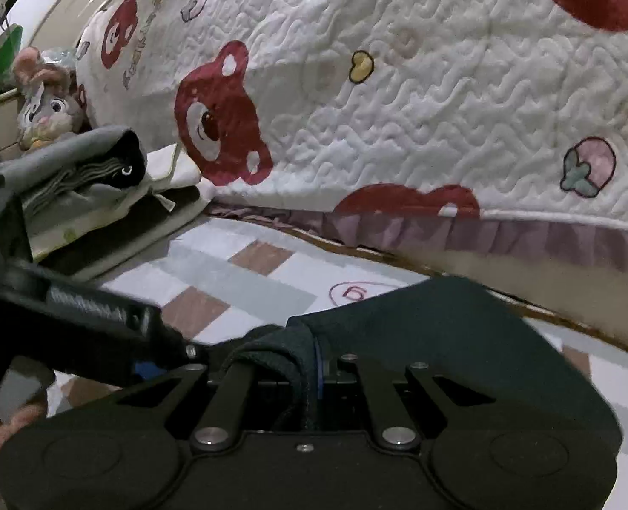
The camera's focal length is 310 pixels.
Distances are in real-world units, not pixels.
<question>How far is the spot at pixel (205, 79) away from the spot at pixel (387, 125)?</question>
<answer>roughly 304 mm</answer>
<question>Could you tell me how far apart the spot at pixel (539, 302) and the spot at pixel (357, 292) really are?</question>
<answer>roughly 224 mm</answer>
<question>Does the spot at pixel (357, 292) appear closer to the camera than the spot at pixel (510, 466) in this picture?</question>
<answer>no</answer>
<question>Estimate how far from the lens the spot at pixel (205, 79) is.</question>
<answer>roughly 439 mm</answer>
<question>Give me the range from the camera to the spot at pixel (387, 125).</question>
<answer>roughly 329 mm</answer>
<question>How far is the spot at pixel (166, 251) from where the picture was taken?</question>
<answer>roughly 421 mm</answer>
<question>Let me know the depth of the spot at pixel (48, 111).</question>
<answer>roughly 603 mm</answer>
